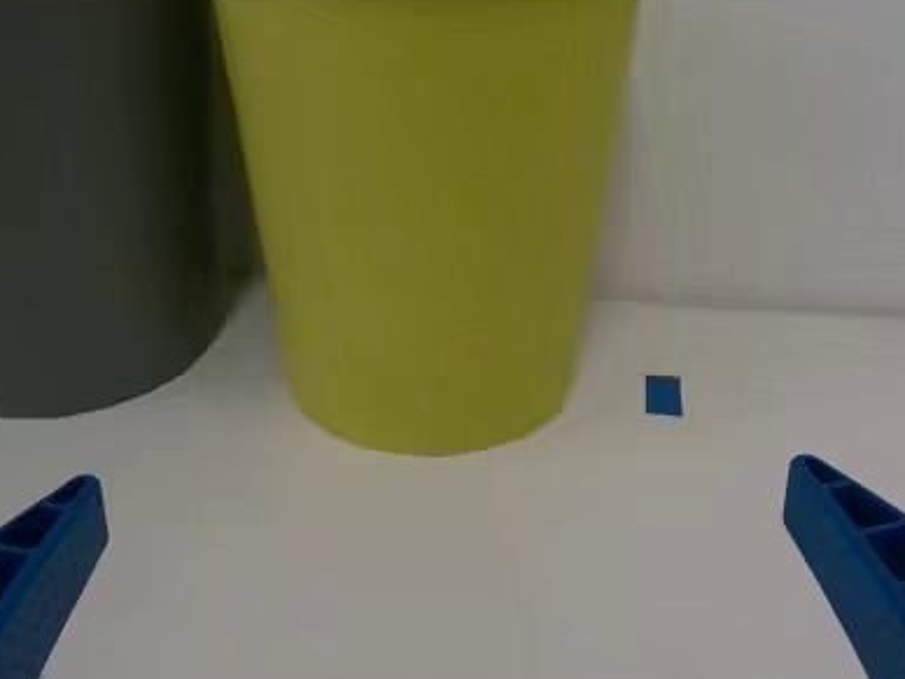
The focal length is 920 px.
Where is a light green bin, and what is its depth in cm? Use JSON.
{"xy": [432, 178], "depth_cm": 37.1}
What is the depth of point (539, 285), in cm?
41.5
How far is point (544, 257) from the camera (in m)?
0.407
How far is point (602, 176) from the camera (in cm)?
42.6
